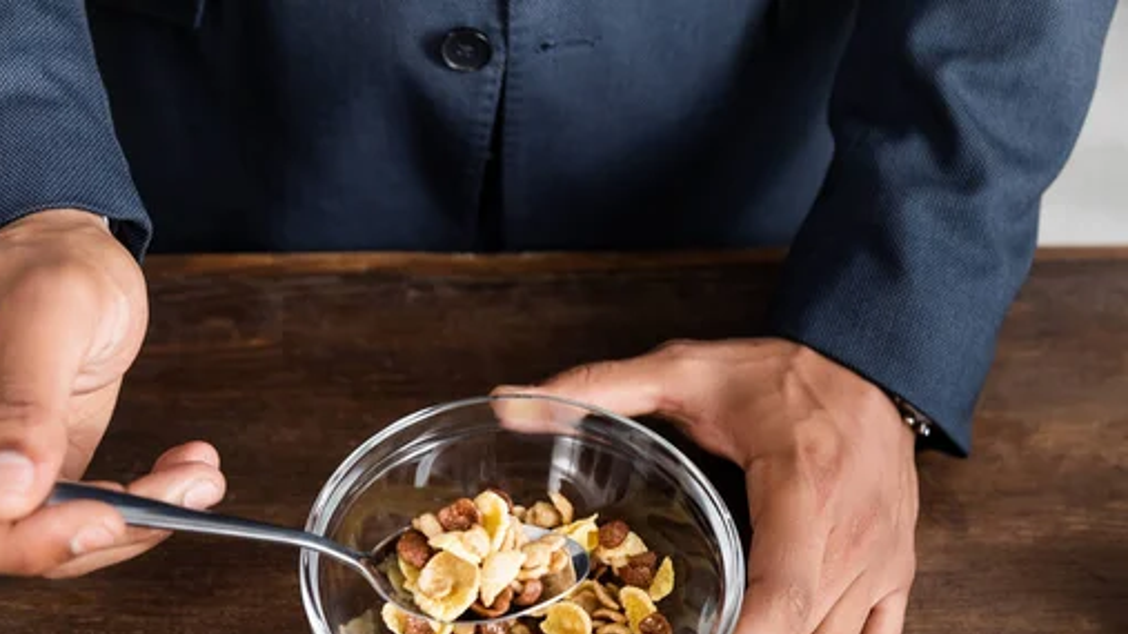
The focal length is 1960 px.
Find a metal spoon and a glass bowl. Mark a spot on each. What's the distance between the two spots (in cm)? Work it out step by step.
Metal spoon: pixel (232, 526), depth ≈ 56.8 cm
Glass bowl: pixel (528, 474), depth ≈ 66.6 cm
Difference across the image ≈ 9.0 cm
Depth difference = 66.6 − 56.8 = 9.8 cm
Total distance = √(difference across the image² + depth difference²) = √(9.0² + 9.8²) = 13.3 cm
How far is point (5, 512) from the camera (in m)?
0.52
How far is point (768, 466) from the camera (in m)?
0.64
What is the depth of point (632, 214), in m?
0.79
